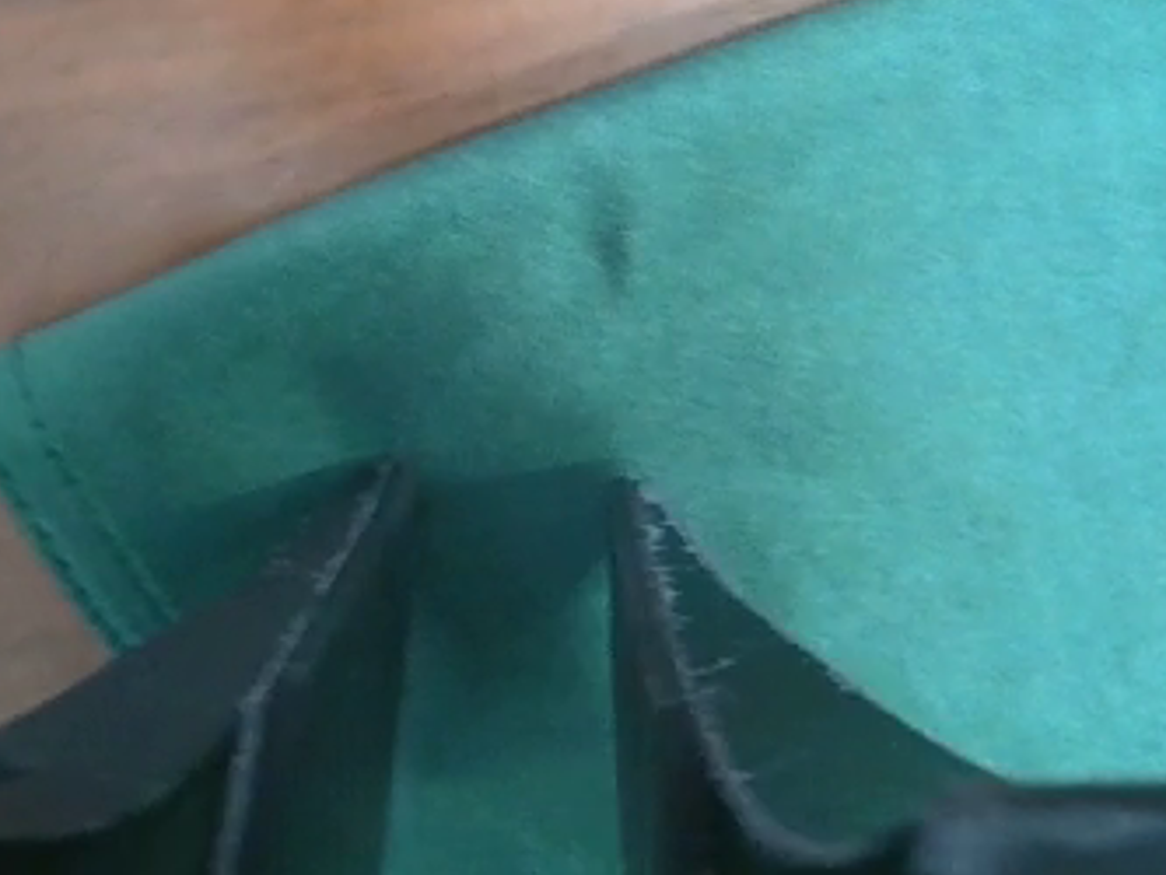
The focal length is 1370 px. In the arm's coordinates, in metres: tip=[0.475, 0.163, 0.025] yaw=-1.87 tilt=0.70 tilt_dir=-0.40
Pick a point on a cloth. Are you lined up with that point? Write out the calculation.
Cloth: at (1139, 320)
Where the gripper would land if lowered vertically: (506, 490)
Offset right in the image ≈ 0.074 m
Offset up in the image ≈ 0.018 m
Image right, in the arm's axes = (cos(yaw), sin(yaw)) = (cos(-1.87), sin(-1.87)) = (-0.295, -0.956)
Image up, in the arm's axes = (-sin(yaw), cos(yaw)) = (0.956, -0.295)
Move = offset right · image right + offset up · image up = 0.074 · (-0.295, -0.956) + 0.018 · (0.956, -0.295) = (-0.005, -0.076) m
Goal = tip + move = (0.475, 0.163) + (-0.005, -0.076) = (0.470, 0.087) m
Length of the move = √((-0.005)² + (-0.076)²) = 0.076 m
Lined up (within 0.02 m)? 0.076 ≥ 0.02, so no
